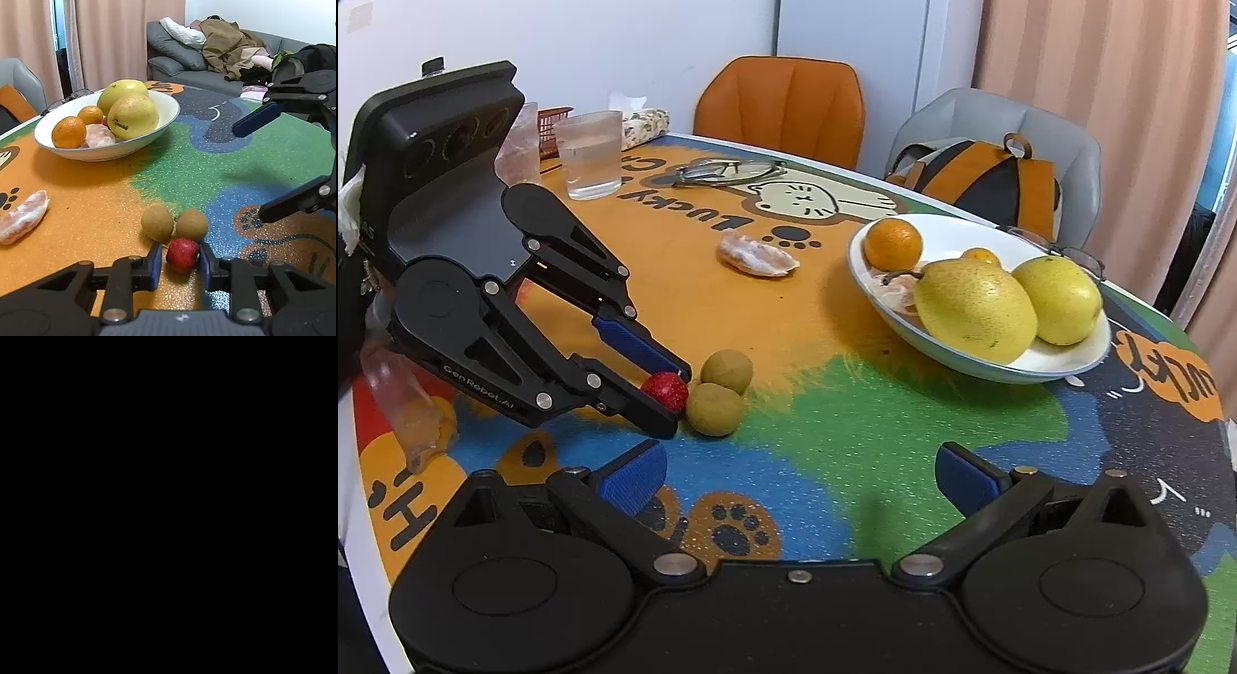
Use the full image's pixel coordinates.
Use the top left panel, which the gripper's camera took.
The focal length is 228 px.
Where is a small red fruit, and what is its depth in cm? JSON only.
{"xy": [183, 254], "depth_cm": 14.6}
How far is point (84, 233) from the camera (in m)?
0.181
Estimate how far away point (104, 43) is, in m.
1.374
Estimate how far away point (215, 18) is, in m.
1.878
